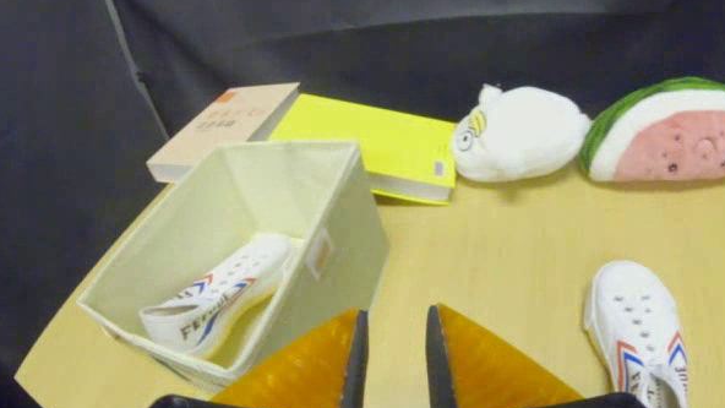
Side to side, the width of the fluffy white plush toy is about 18.4 cm.
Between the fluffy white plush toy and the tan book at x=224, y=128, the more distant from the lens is the tan book.
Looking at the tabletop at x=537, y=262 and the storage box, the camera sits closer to the storage box.
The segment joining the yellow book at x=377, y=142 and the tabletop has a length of 28.7 cm.
